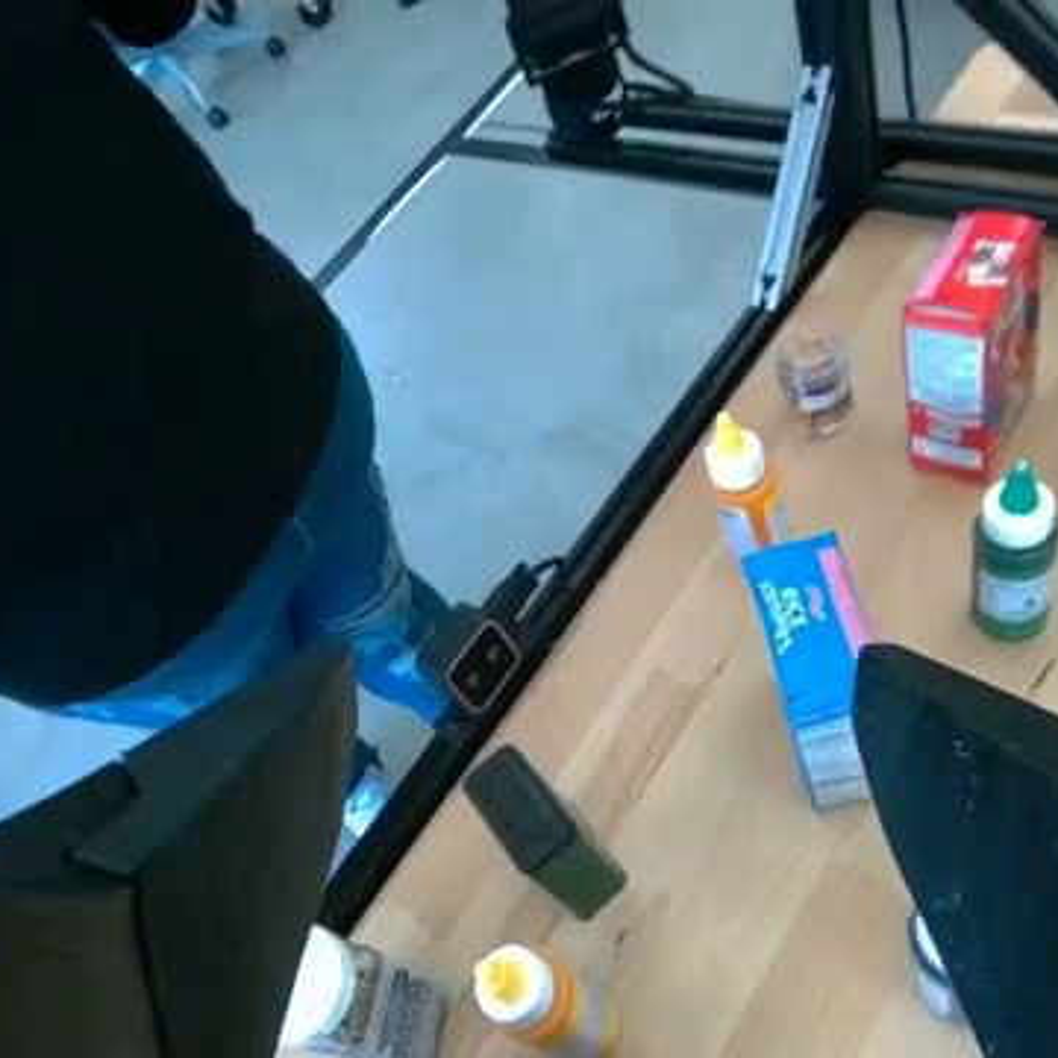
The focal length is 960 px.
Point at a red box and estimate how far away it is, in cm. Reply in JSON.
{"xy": [971, 312], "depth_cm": 43.3}
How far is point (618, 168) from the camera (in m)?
0.814
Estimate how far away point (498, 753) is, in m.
0.437
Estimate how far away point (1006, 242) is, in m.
0.447
